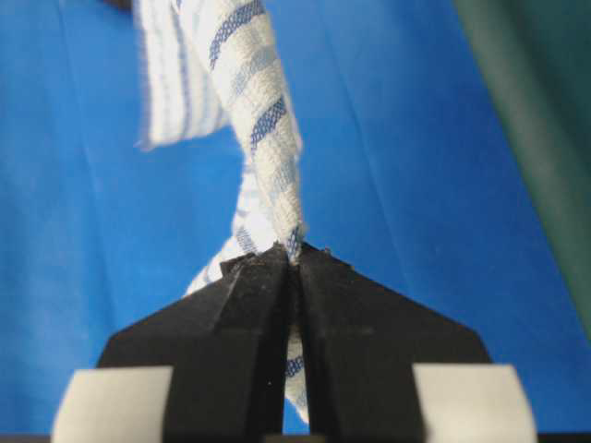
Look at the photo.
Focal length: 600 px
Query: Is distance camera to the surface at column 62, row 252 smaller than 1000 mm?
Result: yes
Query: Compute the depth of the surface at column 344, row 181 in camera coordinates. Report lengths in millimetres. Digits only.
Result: 618
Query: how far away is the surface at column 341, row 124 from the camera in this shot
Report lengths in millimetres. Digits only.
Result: 639
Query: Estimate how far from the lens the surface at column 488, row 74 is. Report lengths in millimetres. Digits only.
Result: 662
